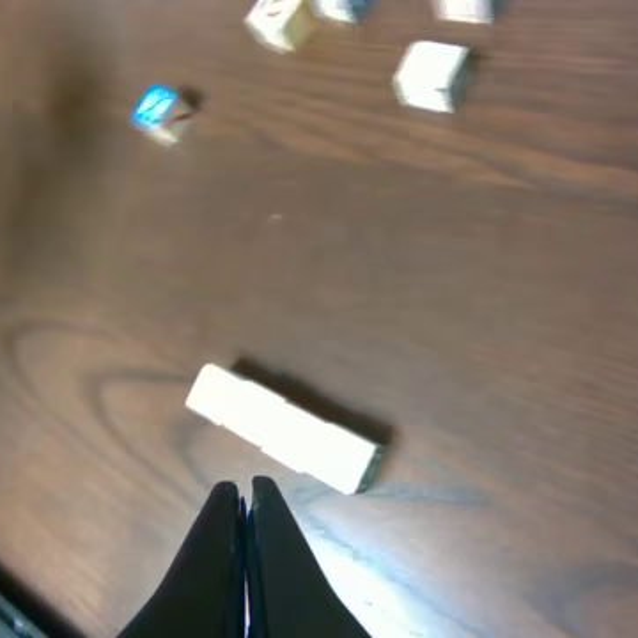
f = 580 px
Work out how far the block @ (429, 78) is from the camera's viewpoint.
~13.9in.
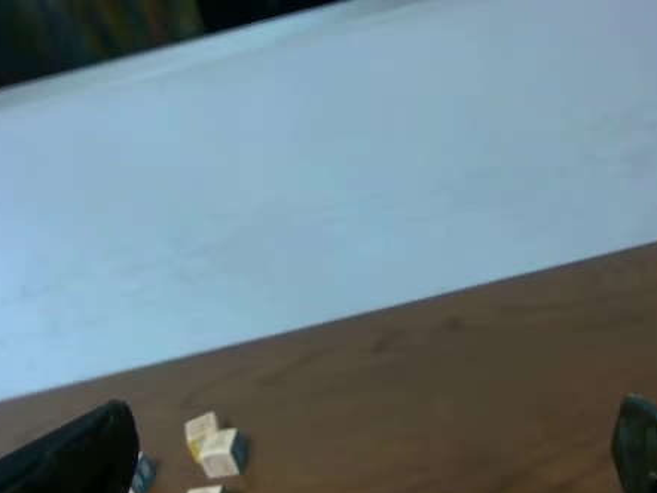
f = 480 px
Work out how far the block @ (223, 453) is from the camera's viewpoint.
~17.0in.
